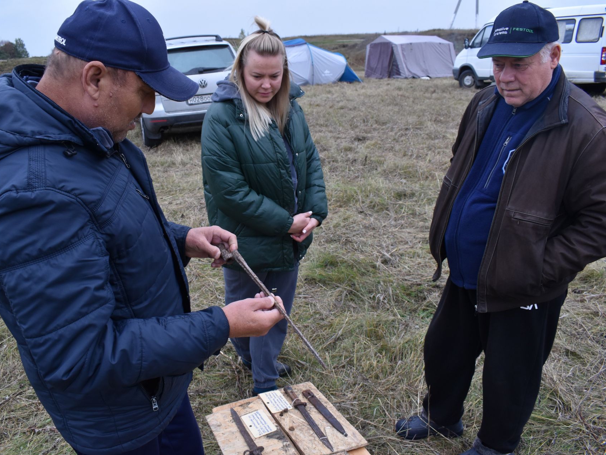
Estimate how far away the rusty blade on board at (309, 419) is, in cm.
207.0
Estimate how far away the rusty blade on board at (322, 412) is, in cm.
208.8
